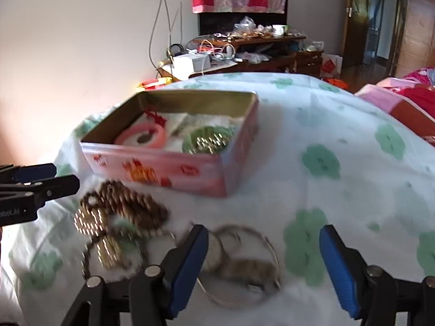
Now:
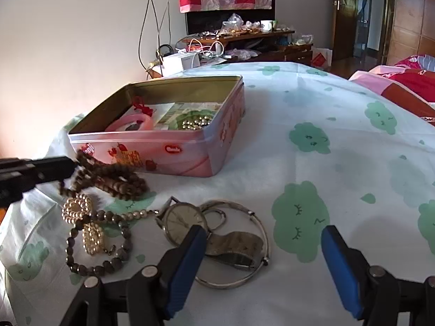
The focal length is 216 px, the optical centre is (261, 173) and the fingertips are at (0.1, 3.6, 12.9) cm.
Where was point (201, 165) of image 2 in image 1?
[216, 186]
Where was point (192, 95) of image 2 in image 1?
[205, 107]
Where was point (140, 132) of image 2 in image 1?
[156, 151]
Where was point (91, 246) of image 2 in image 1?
[107, 260]
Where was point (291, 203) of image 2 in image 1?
[302, 229]
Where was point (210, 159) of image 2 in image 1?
[226, 181]
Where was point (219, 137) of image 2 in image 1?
[235, 160]
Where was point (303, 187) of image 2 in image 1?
[314, 214]
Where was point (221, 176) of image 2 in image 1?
[235, 198]
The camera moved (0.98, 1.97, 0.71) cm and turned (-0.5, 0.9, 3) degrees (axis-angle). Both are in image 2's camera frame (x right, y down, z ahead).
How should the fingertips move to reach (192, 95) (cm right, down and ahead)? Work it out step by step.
In image 1: (205, 107)
Lens distortion: too large to triangulate
Estimated depth ≈ 29.0 cm
Right of the camera ≈ -10.2 cm
Down from the camera ≈ -11.4 cm
From the fingertips = (right, down, depth) − fingertips = (-10.2, -11.4, 29.0) − (0.1, 3.6, 12.9) = (-10.3, -15.0, 16.1) cm
Is that point where the fingertips would close? no
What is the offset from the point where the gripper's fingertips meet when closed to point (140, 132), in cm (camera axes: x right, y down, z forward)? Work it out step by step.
In image 1: (156, 151)
Lens distortion: too large to triangulate
Estimated depth ≈ 16.0 cm
Right of the camera ≈ -10.2 cm
Down from the camera ≈ -3.4 cm
From the fingertips = (right, down, depth) − fingertips = (-10.2, -3.4, 16.0) − (0.1, 3.6, 12.9) = (-10.3, -7.0, 3.1) cm
Is that point where the fingertips would close? no
